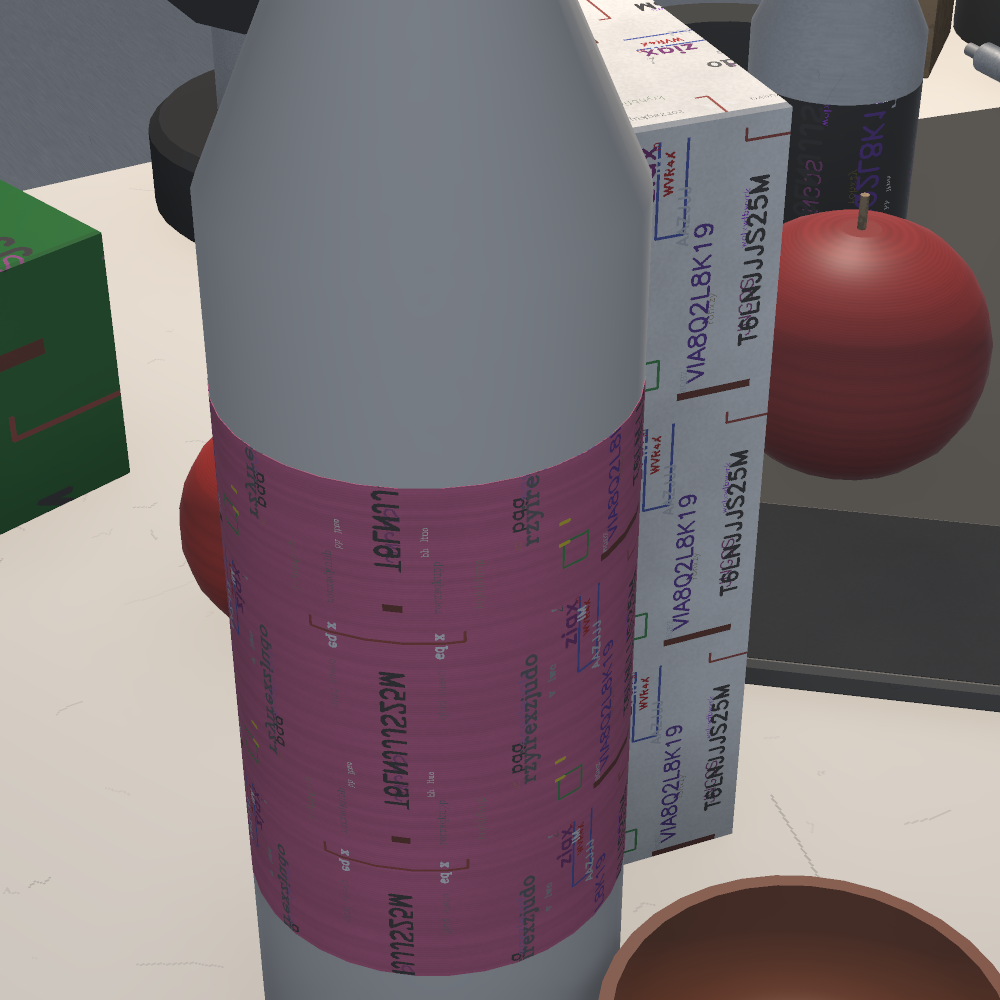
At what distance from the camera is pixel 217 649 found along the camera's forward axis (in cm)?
53.6

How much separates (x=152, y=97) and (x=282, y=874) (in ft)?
8.756

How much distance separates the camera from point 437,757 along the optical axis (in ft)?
1.174

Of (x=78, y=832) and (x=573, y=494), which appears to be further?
(x=78, y=832)

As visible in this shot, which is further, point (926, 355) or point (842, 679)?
point (926, 355)

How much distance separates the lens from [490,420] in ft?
1.056

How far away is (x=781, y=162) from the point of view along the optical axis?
383 mm

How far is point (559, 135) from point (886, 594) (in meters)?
0.257

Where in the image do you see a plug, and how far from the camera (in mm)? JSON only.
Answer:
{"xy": [985, 59], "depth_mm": 846}

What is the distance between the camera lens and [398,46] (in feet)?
0.986

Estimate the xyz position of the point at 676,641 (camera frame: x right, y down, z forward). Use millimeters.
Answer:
(38, 30, 438)

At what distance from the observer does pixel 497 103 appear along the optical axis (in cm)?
30.5

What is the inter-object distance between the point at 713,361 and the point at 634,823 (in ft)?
0.386

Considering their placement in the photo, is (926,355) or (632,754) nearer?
(632,754)

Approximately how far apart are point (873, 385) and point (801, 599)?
0.207 feet

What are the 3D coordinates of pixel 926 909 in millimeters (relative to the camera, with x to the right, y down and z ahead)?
(95, 91, 458)

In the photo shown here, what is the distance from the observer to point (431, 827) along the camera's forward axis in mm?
367

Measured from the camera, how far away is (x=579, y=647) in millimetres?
358
